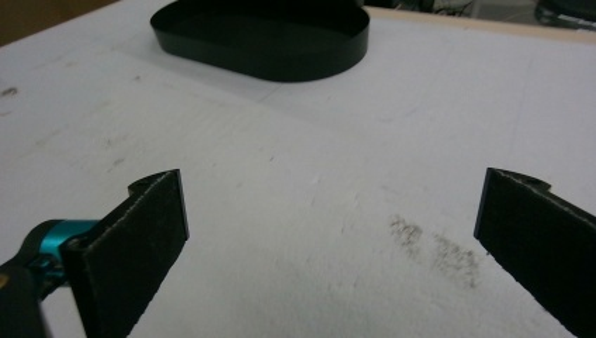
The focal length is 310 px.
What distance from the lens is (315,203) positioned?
0.648ft

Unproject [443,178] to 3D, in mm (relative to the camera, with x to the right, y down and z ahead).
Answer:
(96, 6, 201)

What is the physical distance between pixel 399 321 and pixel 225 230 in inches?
4.32

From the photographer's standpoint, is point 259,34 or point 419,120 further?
point 259,34

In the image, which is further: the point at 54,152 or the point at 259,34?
the point at 259,34

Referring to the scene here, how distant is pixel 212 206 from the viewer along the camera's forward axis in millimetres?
204

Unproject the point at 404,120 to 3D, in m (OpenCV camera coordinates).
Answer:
(0.086, -0.039, 0.246)

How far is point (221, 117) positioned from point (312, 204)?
0.130 meters

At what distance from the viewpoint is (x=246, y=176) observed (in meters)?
0.220

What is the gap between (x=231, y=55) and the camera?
1.044 ft

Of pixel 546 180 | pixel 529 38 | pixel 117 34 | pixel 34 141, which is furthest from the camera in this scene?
pixel 117 34

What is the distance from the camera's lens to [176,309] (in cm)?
15.9

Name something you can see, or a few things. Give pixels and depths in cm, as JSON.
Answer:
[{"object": "tray", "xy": [281, 66], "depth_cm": 29.3}]

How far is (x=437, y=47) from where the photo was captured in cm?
32.4

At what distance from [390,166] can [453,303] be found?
0.094 metres

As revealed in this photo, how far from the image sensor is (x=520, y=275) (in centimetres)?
7.9

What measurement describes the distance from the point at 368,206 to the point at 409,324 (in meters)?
0.070

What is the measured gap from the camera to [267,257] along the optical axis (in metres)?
0.175
